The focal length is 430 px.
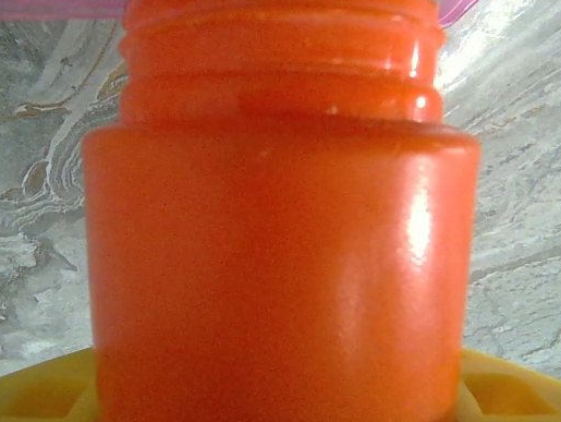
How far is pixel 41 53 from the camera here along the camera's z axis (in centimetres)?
10.1

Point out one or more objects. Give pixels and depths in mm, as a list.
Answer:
- orange bottle (280, 262): 51 mm

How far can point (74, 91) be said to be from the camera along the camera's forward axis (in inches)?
4.22

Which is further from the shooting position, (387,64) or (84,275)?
(84,275)

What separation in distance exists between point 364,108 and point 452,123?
2.56 inches

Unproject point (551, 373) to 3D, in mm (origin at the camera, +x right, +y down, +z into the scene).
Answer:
(120, 72, 193)

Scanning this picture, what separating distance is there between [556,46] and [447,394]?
0.265ft

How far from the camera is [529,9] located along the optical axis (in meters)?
0.090

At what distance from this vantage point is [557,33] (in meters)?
0.094

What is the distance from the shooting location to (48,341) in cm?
19.4

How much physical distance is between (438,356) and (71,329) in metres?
0.172

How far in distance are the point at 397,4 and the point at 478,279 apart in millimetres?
121

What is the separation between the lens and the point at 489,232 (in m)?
0.136

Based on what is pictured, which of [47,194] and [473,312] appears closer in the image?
[47,194]

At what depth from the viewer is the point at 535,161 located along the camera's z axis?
0.117 meters

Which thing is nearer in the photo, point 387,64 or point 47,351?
point 387,64

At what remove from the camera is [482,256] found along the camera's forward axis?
0.470 feet

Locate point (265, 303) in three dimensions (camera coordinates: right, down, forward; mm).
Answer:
(-2, 11, 52)
